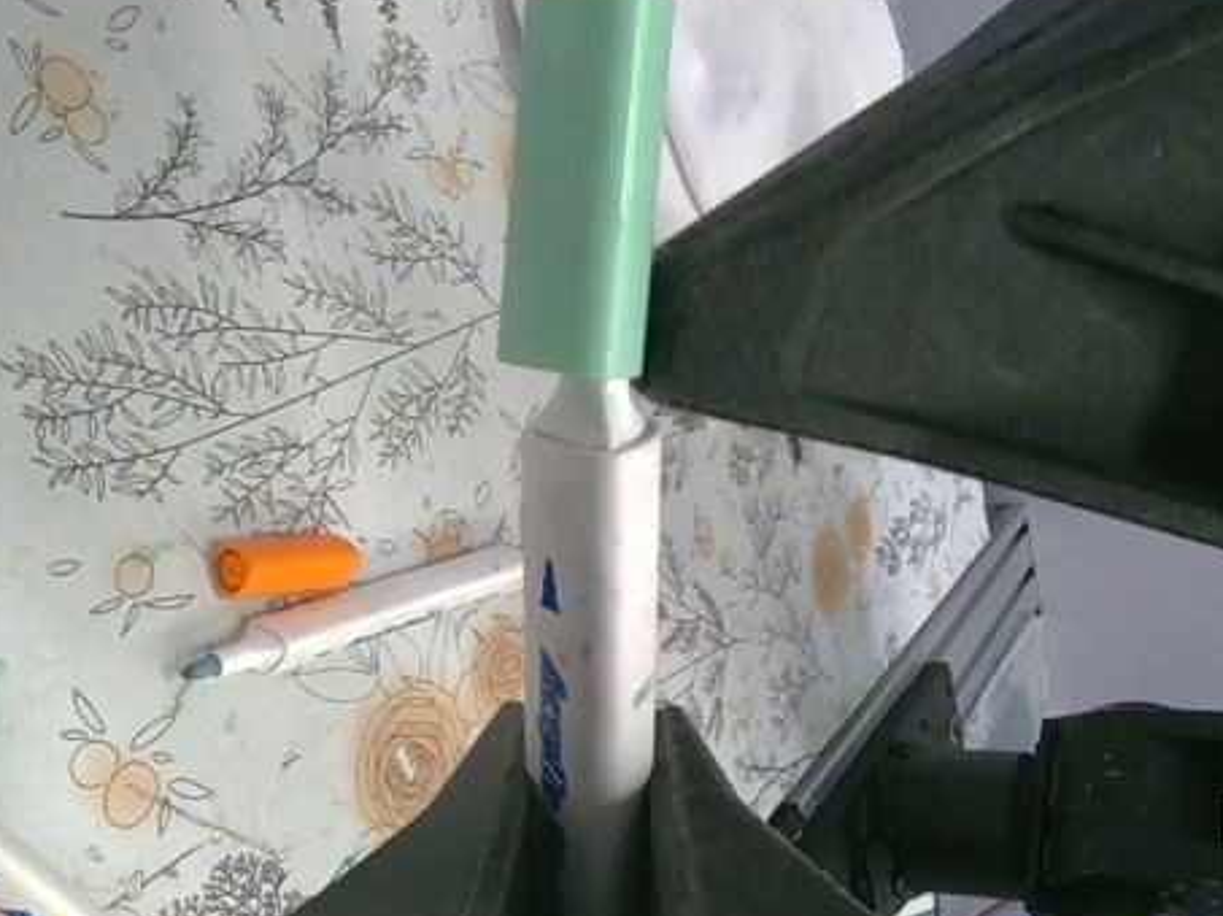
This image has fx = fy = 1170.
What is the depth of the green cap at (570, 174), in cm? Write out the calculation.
True size ≈ 1.1 cm
Edge pixels: (515, 170), (658, 181)
Size in the image = √((658 - 515)² + (181 - 170)²) = 143 px
Depth = focal length · true size / size in the image = 1170 · 1.1 / 143 = 9.0 cm
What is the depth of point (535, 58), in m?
0.090
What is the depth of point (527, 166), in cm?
9.2
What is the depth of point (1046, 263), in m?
0.108
